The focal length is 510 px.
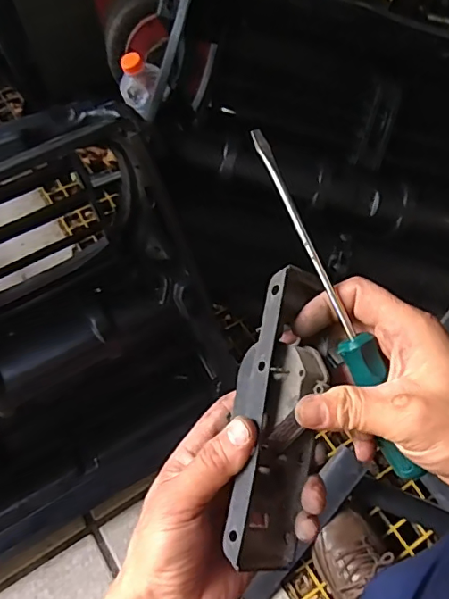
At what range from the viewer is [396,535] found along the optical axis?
82.4 centimetres

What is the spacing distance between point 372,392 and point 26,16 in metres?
1.164

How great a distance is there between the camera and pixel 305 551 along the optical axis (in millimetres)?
800

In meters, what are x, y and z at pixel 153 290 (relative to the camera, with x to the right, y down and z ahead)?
(-0.104, -0.013, 0.773)

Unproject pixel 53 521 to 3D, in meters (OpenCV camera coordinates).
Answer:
(-0.280, 0.365, 0.848)

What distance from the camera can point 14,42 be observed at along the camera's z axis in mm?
1148

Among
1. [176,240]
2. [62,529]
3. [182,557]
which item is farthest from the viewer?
[62,529]

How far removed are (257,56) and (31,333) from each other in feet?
2.061

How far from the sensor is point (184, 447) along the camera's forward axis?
34.7 centimetres

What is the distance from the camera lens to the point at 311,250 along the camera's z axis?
0.321 m

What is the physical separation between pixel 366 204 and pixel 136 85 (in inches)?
20.06

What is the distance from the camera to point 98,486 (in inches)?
34.53

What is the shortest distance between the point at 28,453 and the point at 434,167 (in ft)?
2.920

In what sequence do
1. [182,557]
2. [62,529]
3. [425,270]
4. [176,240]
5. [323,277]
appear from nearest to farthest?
[182,557] < [323,277] < [176,240] < [62,529] < [425,270]

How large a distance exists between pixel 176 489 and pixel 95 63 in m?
1.187

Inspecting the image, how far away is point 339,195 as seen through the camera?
87.5 centimetres

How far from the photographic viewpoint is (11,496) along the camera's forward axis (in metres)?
0.844

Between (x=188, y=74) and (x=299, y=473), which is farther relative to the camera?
(x=188, y=74)

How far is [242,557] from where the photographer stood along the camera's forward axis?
11.23 inches

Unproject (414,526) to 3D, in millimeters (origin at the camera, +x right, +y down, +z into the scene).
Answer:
(317, 378, 833)

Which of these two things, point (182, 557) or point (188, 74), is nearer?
point (182, 557)

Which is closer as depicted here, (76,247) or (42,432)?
(42,432)

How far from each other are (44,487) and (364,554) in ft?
1.705
